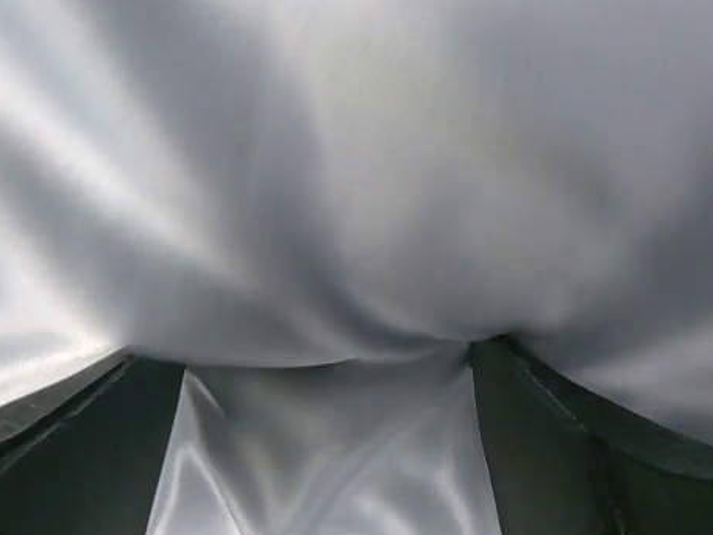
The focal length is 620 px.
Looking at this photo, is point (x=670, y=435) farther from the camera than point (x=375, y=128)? Nope.
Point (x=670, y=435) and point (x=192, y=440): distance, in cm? 10.6 cm.
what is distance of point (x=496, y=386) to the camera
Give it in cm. 12.4 cm.
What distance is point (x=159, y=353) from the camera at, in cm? 13.2 cm.
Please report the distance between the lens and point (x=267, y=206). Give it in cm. 11.6 cm.
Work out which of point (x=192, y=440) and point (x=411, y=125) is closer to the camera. Point (x=411, y=125).
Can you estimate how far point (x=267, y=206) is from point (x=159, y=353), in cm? 4.3 cm.
